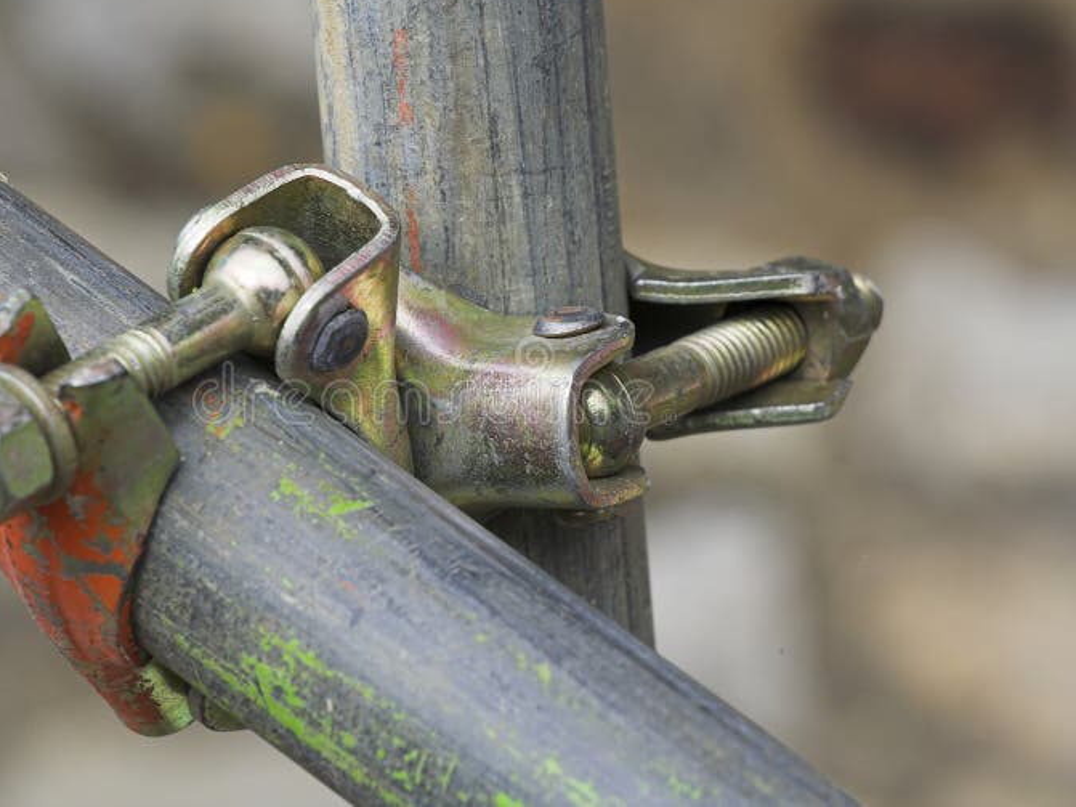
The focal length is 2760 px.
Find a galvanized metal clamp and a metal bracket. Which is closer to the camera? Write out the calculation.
Galvanized metal clamp: pixel (372, 374), depth ≈ 47.7 cm
Metal bracket: pixel (93, 525), depth ≈ 43.1 cm
Comparison: 43.1 < 47.7
Answer: metal bracket
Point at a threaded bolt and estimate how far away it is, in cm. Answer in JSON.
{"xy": [141, 353], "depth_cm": 43.1}
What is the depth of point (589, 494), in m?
0.493
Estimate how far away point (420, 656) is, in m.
0.418
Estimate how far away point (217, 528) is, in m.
0.431
